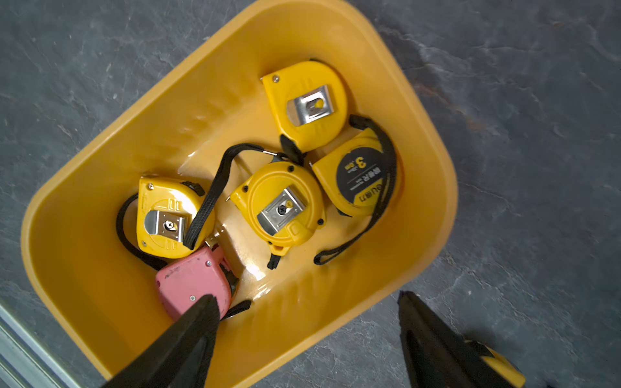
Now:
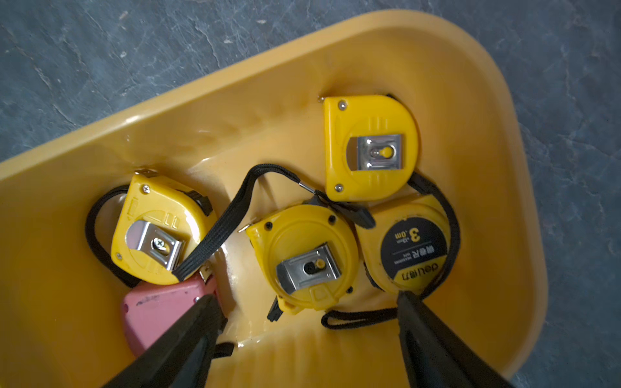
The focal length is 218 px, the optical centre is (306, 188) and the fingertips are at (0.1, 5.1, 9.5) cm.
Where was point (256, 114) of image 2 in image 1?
[216, 108]
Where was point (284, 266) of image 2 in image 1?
[263, 215]
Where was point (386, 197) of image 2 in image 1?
[331, 140]
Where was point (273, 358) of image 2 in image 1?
[281, 301]
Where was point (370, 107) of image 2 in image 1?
[297, 73]
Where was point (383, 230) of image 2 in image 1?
[334, 166]
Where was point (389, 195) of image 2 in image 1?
[334, 137]
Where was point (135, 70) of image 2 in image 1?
[125, 105]
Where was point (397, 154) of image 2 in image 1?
[327, 102]
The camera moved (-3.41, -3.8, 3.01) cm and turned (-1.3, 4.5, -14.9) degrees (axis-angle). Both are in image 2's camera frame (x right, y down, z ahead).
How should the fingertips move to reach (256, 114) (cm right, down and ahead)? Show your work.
In image 1: (216, 108)
Lens distortion: small
Without the rotation = (216, 108) rotated by (1.3, -4.5, 14.9) degrees = (220, 76)
Parallax in y = 76 - 114 = -38 px
Pixels from centre = 76 - 188 = -112 px
Depth = (focal length * move down - pixels from centre * move ahead) / parallax = (218 * (-3.8) - (-112) * 3.01) / (-38) = (-828.4 - (-337.12)) / (-38) = -491.28 / (-38) = 12.9 cm
Right of the camera ~ -3.0 cm
Down from the camera ~ -4.1 cm
From the fingertips = (right, down, depth) - fingertips = (-3.0, -4.1, 12.9) - (0.1, 5.1, 9.5) = (-3.1, -9.2, 3.4) cm
Between the fingers? no
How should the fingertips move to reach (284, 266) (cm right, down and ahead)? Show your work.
In image 1: (263, 215)
Lens distortion: small
Without the rotation = (263, 215) rotated by (1.3, -4.5, 14.9) degrees = (240, 196)
Parallax in y = 196 - 266 = -70 px
Pixels from centre = 196 - 188 = 8 px
Depth = (focal length * move down - pixels from centre * move ahead) / parallax = (218 * (-3.8) - 8 * 3.01) / (-70) = (-828.4 - 24.08) / (-70) = -852.48 / (-70) = 12.2 cm
Right of the camera ~ -1.2 cm
Down from the camera ~ 4.1 cm
From the fingertips = (right, down, depth) - fingertips = (-1.2, 4.1, 12.2) - (0.1, 5.1, 9.5) = (-1.3, -1.0, 2.7) cm
Between the fingers? no
